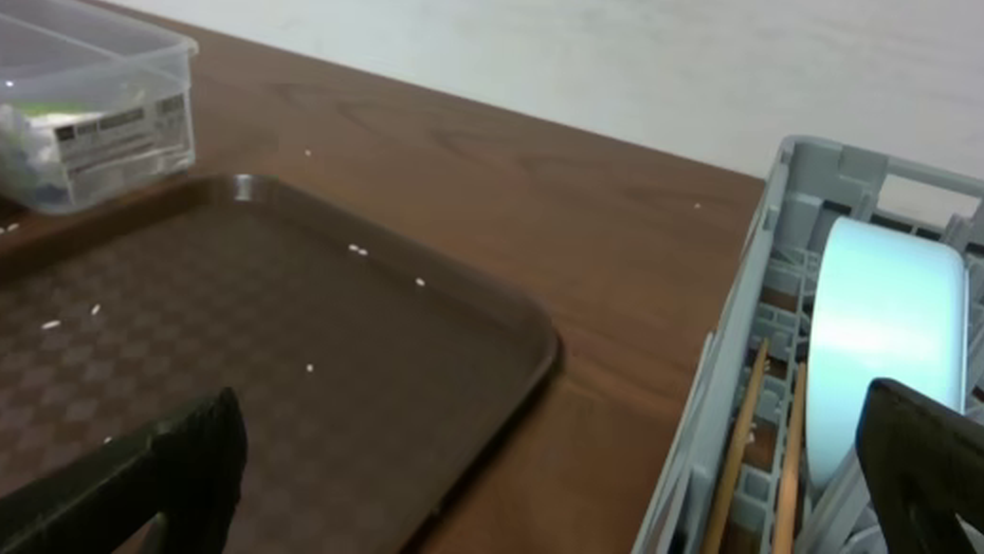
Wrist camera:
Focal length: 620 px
**Question:** The white bowl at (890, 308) or the thin wooden chopstick at (734, 469): which one is nearer the fingertips?
a: the thin wooden chopstick b: the white bowl
**Answer:** b

